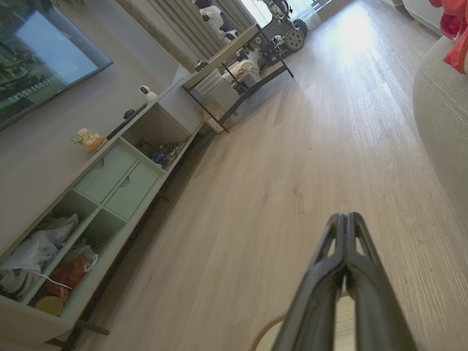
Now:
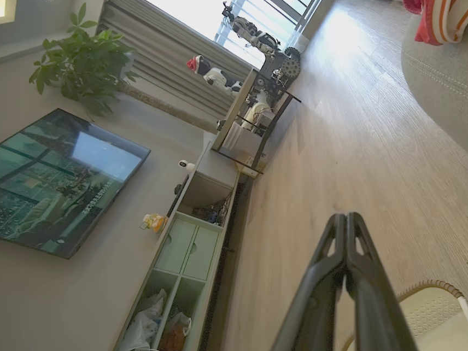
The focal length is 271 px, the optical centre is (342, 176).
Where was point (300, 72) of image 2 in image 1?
[302, 48]
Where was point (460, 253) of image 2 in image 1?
[401, 270]
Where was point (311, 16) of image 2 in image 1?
[332, 0]
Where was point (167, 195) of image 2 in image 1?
[114, 116]
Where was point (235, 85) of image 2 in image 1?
[231, 33]
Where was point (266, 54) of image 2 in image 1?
[274, 16]
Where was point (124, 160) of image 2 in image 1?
[78, 61]
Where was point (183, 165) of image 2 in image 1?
[144, 91]
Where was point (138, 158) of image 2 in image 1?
[94, 66]
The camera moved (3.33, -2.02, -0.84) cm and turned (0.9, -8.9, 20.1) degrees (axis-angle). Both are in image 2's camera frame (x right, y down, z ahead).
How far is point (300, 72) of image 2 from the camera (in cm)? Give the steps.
Match in image 1: (302, 48)
Lens distortion: small
Without the rotation = (302, 48) rotated by (-0.9, 8.9, -20.1) degrees = (304, 70)
Shift in x = 304 - 300 = 4 px, too small to triangulate
Depth ≈ 297.3 cm
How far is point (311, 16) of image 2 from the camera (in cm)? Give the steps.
Match in image 1: (332, 0)
Lens distortion: small
Without the rotation = (332, 0) rotated by (-0.9, 8.9, -20.1) degrees = (315, 14)
Shift in x = 315 - 311 = 4 px, too small to triangulate
Depth ≈ 338.9 cm
